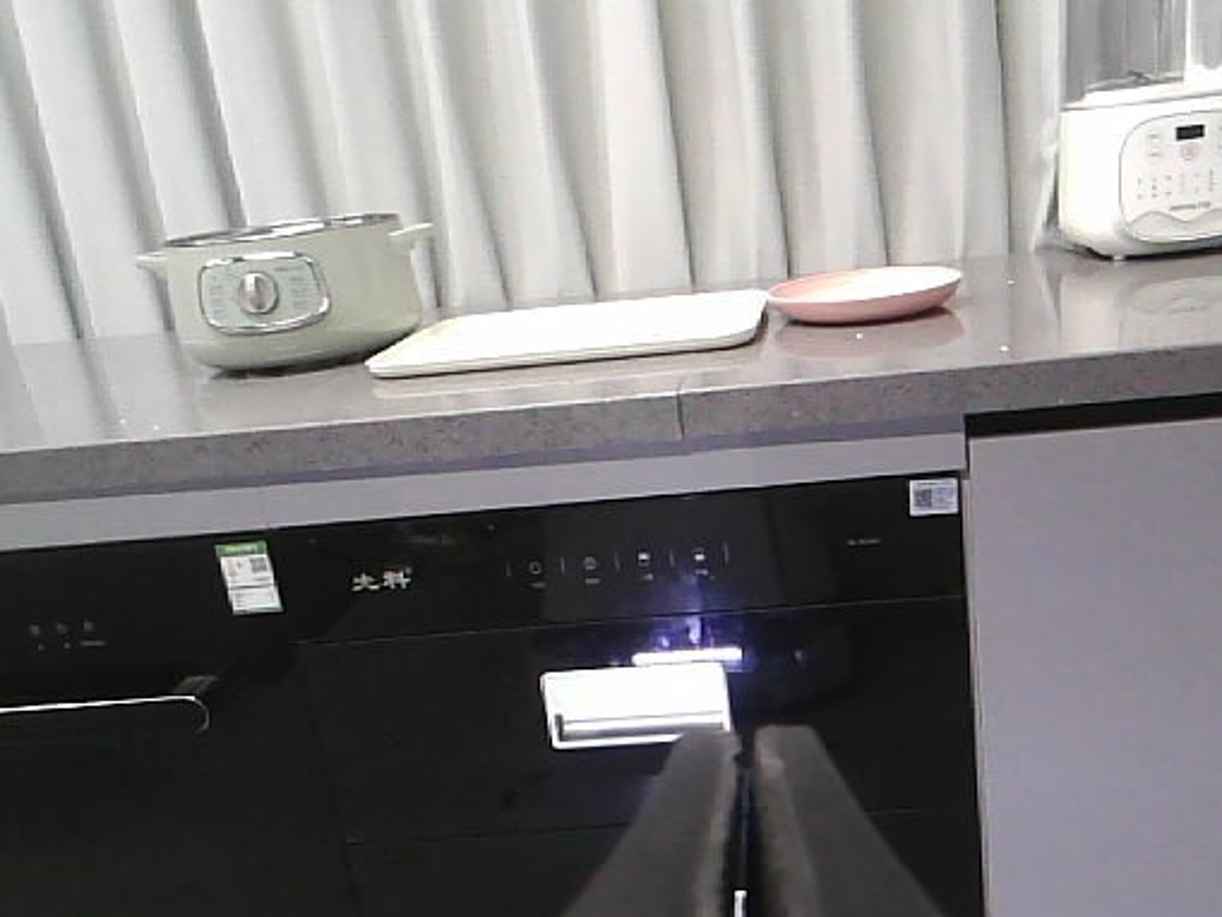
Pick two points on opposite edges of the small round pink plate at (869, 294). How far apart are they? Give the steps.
True span ≈ 18.0 cm
Edges: (769, 302), (953, 288)
Apparent span = √((953 − 769)² + (302 − 288)²) = 185 px
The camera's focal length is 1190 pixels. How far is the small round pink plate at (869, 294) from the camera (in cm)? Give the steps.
Depth = focal length × true span ÷ apparent span = 1190 × 18.0 ÷ 185 = 115.8 cm
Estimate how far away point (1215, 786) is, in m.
1.051
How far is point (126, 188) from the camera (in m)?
1.587
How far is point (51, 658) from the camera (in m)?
1.077
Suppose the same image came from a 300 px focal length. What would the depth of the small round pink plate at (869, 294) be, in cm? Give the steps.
Depth = focal length × true span ÷ apparent span = 300 × 18.0 ÷ 185 = 29.2 cm
